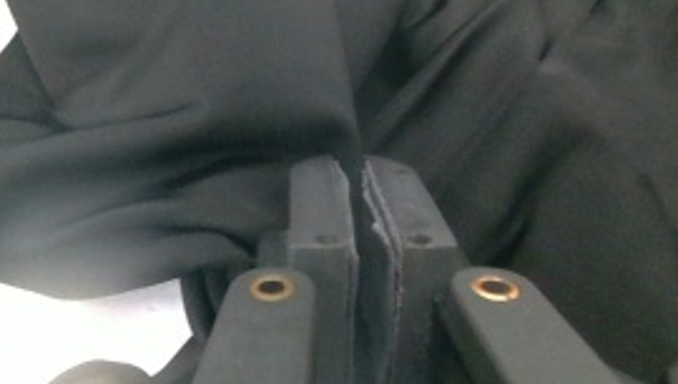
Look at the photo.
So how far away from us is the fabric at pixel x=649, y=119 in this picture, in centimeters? 15 centimeters, roughly.
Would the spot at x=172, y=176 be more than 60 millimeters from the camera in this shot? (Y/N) Y
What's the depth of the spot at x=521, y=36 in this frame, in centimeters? It's about 16 centimeters away.
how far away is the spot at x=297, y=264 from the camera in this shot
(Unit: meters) Maybe 0.07 meters.
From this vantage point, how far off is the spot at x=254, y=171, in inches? Maybe 4 inches.
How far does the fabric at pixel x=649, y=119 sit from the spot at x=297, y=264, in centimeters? Looks like 12 centimeters.
